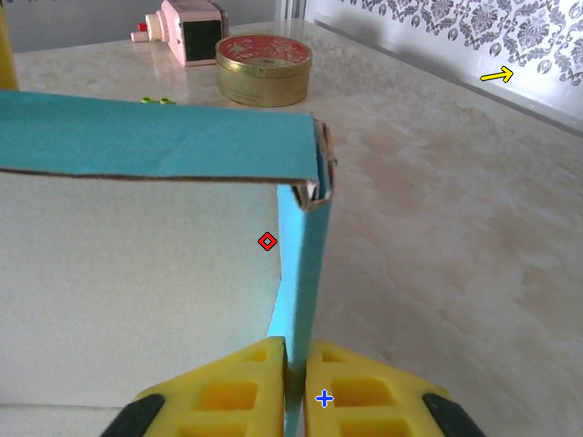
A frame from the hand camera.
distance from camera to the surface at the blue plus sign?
0.063m.
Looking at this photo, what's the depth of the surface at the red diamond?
0.085m.
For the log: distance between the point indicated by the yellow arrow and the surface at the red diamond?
0.470m.
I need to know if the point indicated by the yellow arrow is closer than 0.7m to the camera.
Yes.
